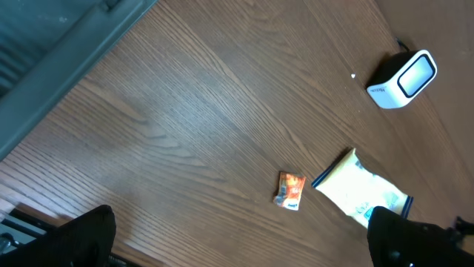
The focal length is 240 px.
How wide does the hand have to open to take the white barcode scanner seen at column 405, row 73, in cm? Number only.

10.2

how far away is the white barcode scanner seen at column 405, row 73 from the packet seen at column 359, row 191
(Unit: cm) Number only.

29.1

